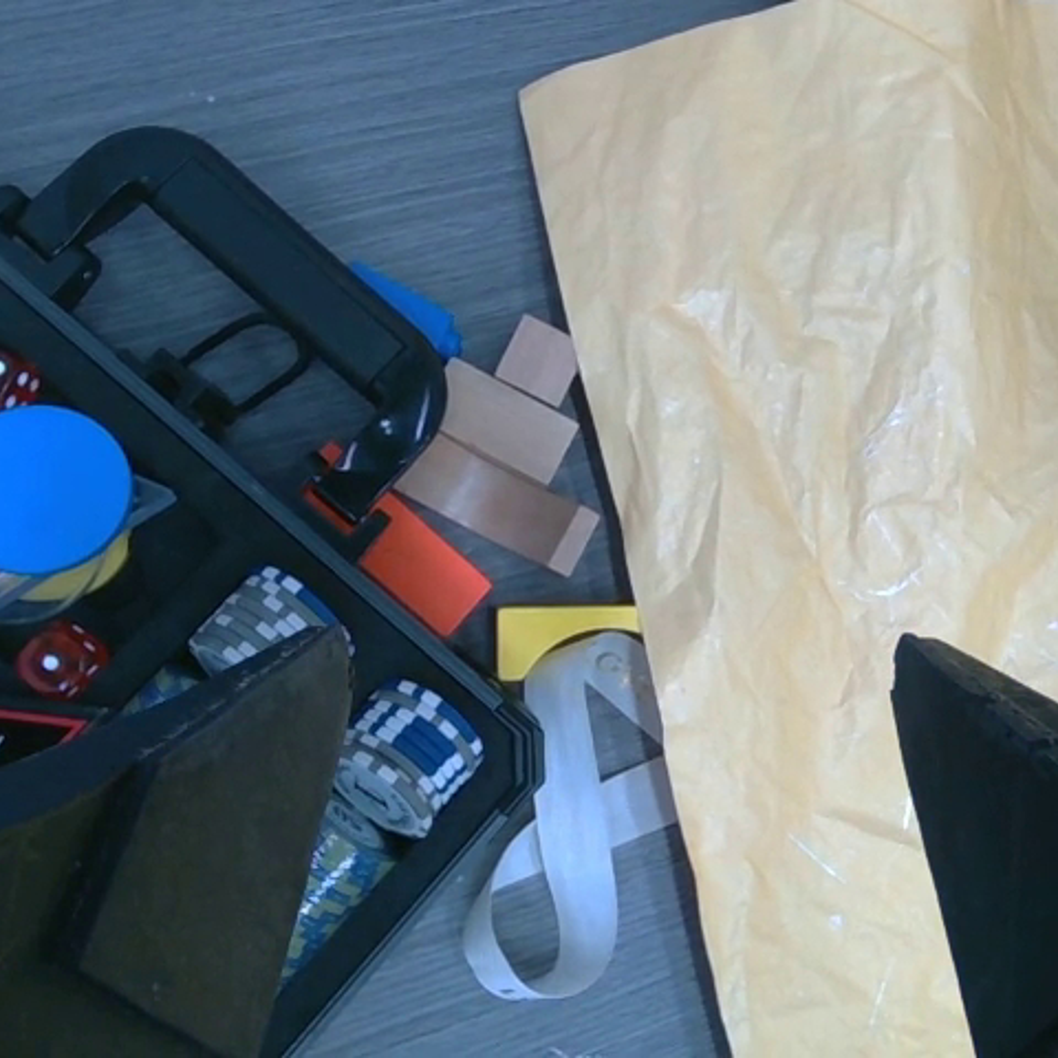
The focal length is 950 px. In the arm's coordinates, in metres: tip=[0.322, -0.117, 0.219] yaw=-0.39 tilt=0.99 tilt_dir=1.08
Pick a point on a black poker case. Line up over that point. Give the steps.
Black poker case: pixel (1, 247)
Spot straight below the gripper: (542, 642)
Offset right in the picture ≈ -0.165 m
Offset up in the picture ≈ 0.117 m
Picture right, in the arm's axes = (cos(yaw), sin(yaw)) = (cos(-0.39), sin(-0.39)) = (0.925, -0.380)
Picture up, in the arm's axes = (-sin(yaw), cos(yaw)) = (0.380, 0.925)
Move = offset right * picture right + offset up * picture up = -0.165 * (0.925, -0.380) + 0.117 * (0.380, 0.925) = (-0.108, 0.171) m
New position = tip + move = (0.322, -0.117) + (-0.108, 0.171) = (0.214, 0.054) m
Distance to move = sqrt((-0.108)^2 + 0.171^2) = 0.202 m
Already lined up (within 0.02 m)? 0.202 >= 0.02, so no
